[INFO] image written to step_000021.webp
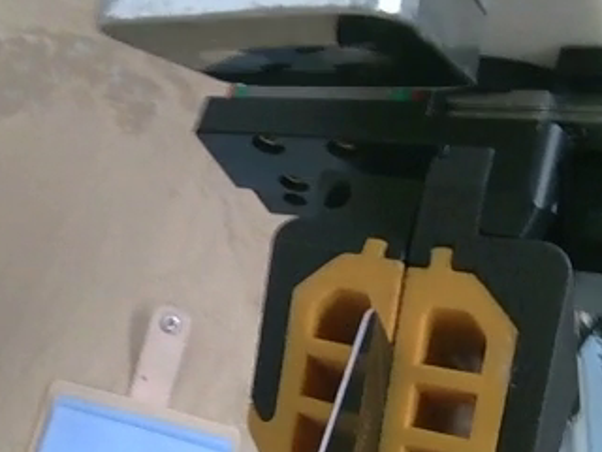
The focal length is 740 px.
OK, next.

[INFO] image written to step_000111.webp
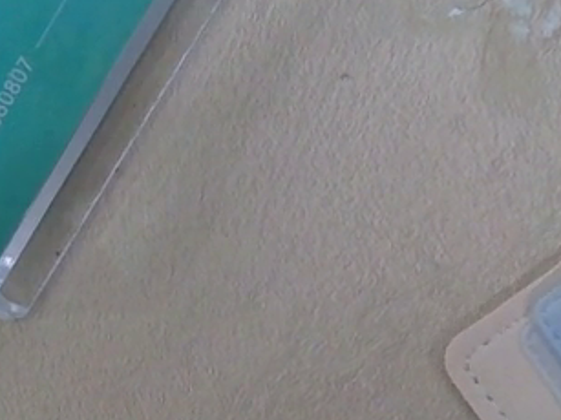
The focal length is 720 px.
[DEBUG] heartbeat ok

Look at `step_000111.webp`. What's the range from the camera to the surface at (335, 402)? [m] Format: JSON {"estimate_m": 0.115}
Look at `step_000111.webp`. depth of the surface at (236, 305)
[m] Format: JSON {"estimate_m": 0.124}
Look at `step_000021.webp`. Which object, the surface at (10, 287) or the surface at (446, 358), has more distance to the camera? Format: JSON {"estimate": "surface at (10, 287)"}
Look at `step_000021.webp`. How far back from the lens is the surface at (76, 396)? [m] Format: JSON {"estimate_m": 0.369}
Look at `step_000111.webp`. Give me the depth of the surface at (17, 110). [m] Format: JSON {"estimate_m": 0.125}
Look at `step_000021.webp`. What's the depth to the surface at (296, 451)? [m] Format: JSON {"estimate_m": 0.135}
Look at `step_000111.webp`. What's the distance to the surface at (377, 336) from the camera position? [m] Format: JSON {"estimate_m": 0.114}
